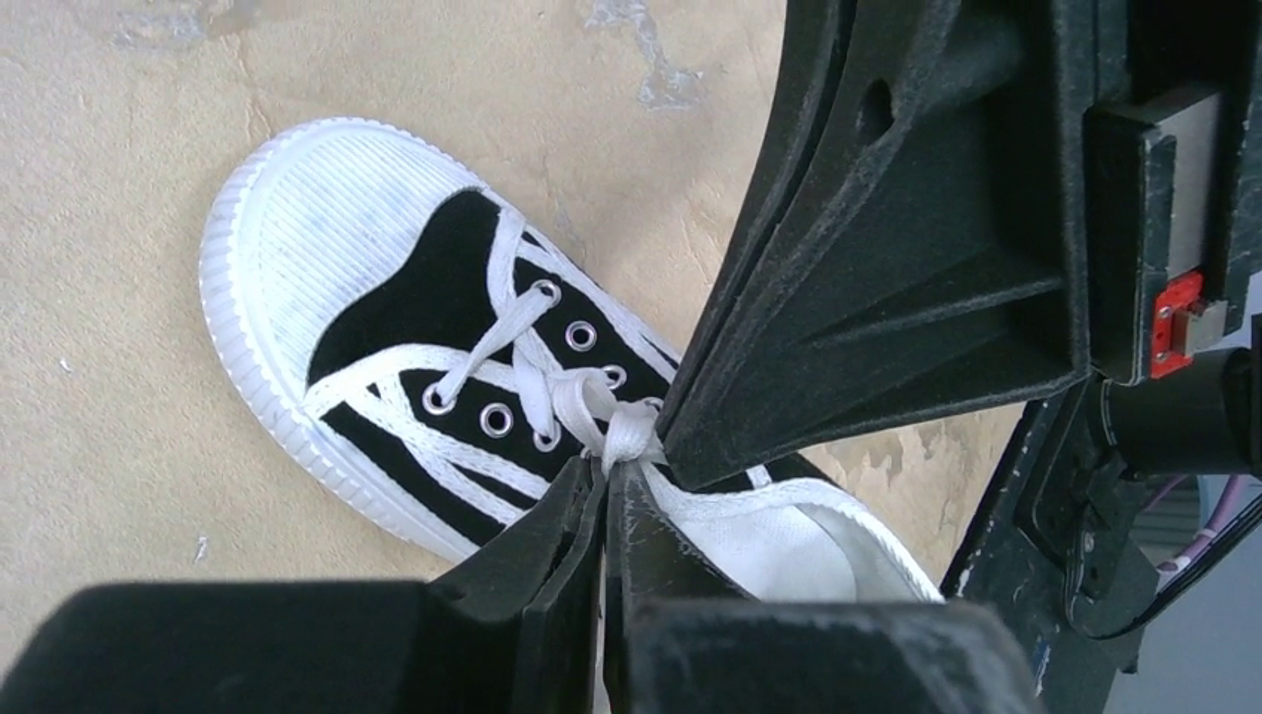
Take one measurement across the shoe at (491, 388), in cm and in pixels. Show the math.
Actual span ≈ 9.0 cm
Endpoints: (375, 523), (588, 276)
Span in pixels = √((588 - 375)² + (523 - 276)²) = 326 px
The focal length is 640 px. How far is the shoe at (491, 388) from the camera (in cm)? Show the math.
Depth = focal length × actual span / span in pixels = 640 × 9.0 / 326 = 17.7 cm
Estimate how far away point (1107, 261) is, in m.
0.099
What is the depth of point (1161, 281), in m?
0.097
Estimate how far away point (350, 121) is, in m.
0.171
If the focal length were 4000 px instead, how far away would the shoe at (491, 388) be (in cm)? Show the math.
Depth = focal length × actual span / span in pixels = 4000 × 9.0 / 326 = 110.4 cm
